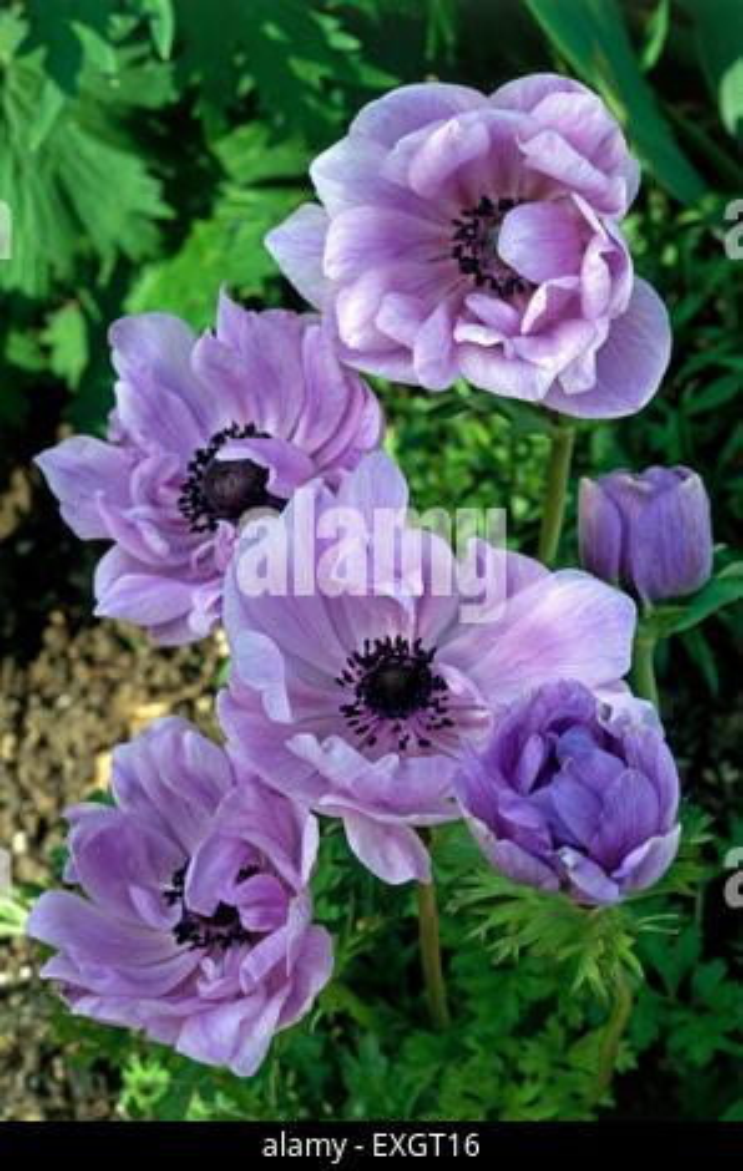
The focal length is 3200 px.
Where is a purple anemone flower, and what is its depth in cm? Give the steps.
Pixel: (395, 661)
Edges: (220, 721), (614, 591)
Apparent size = √((614 − 220)² + (721 − 591)²) = 415 px
Real size ≈ 7.5 cm
Depth = focal length × real size ÷ apparent size = 3200 × 7.5 ÷ 415 = 57.8 cm
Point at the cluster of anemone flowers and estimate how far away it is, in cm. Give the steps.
Pixel: (360, 651)
Edges: (210, 1062), (539, 75)
Apparent size = √((539 − 210)² + (1062 − 75)²) = 1040 px
Real size ≈ 19.2 cm
Depth = focal length × real size ÷ apparent size = 3200 × 19.2 ÷ 1040 = 59.1 cm
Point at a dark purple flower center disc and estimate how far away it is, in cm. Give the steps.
Pixel: (395, 693)
Edges: (362, 651), (430, 746)
Apparent size = √((430 − 362)² + (746 − 651)²) = 117 px
Real size ≈ 2.2 cm
Depth = focal length × real size ÷ apparent size = 3200 × 2.2 ÷ 117 = 60.2 cm
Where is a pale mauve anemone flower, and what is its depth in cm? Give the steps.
Pixel: (482, 245)
Edges: (317, 160), (666, 345)
Apparent size = √((666 − 317)² + (345 − 160)²) = 395 px
Real size ≈ 7.3 cm
Depth = focal length × real size ÷ apparent size = 3200 × 7.3 ÷ 395 = 59.1 cm
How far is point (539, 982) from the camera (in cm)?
72.9
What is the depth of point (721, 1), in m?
0.853
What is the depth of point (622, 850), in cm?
54.0
